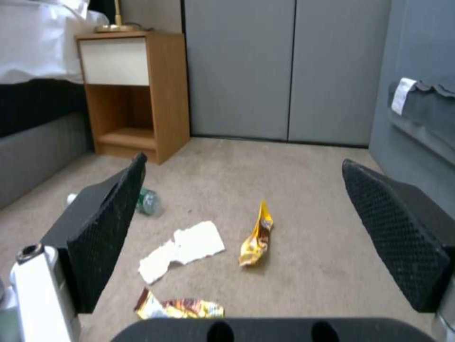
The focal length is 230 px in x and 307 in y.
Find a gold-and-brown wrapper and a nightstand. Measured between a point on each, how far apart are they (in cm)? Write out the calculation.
Gold-and-brown wrapper: pixel (259, 242), depth ≈ 61.2 cm
Nightstand: pixel (133, 70), depth ≈ 98.4 cm
Difference in the image plane ≈ 67.6 cm
Depth difference = 98.4 - 61.2 = 37.2 cm
Distance = √(difference in the image plane² + depth difference²) = √(67.6² + 37.2²) = 77.2 cm
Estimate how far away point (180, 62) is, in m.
1.176
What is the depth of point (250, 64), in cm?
121.5
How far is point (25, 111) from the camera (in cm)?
87.4
